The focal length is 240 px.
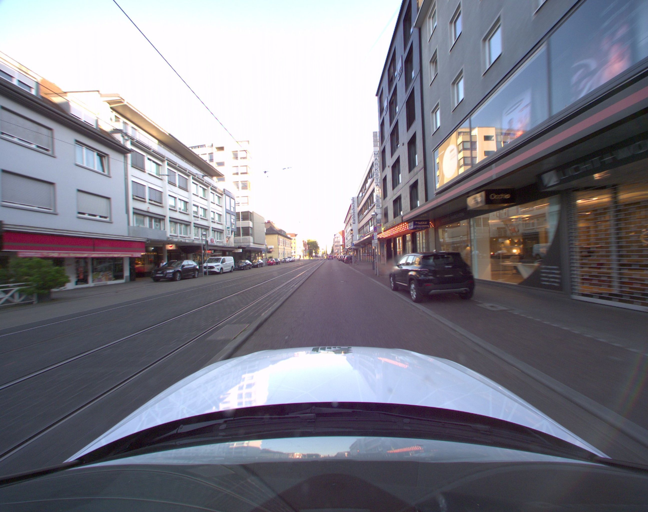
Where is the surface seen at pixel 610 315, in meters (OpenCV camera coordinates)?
(5.81, 1.24, 5.00)

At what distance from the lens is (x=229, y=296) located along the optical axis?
9344mm

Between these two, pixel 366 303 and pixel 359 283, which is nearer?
pixel 366 303

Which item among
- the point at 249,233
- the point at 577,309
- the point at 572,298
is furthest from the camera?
the point at 249,233

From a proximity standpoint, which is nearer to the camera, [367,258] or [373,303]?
[373,303]

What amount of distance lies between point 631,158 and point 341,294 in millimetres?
7802

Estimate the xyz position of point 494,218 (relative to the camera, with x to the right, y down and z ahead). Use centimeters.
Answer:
(872, -184, 1272)

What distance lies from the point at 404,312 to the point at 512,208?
7.08 meters

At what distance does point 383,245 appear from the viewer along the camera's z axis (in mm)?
32470

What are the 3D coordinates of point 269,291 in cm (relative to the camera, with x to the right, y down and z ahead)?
(-248, 153, 1014)

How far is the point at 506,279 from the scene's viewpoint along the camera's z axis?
11059mm

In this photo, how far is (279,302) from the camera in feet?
24.5

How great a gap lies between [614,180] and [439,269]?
4652mm

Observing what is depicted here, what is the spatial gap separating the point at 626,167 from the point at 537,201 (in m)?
3.51

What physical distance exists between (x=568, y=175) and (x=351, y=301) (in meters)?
6.53

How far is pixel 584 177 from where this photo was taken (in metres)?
5.59

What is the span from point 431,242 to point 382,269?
718cm

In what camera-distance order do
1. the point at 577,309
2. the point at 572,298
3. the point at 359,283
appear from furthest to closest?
the point at 359,283
the point at 572,298
the point at 577,309

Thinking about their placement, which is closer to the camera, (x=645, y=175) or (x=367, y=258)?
(x=645, y=175)

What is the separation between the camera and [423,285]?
23.2 ft

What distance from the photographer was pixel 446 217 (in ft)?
44.2

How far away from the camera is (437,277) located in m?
6.93

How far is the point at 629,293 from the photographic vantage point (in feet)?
21.1
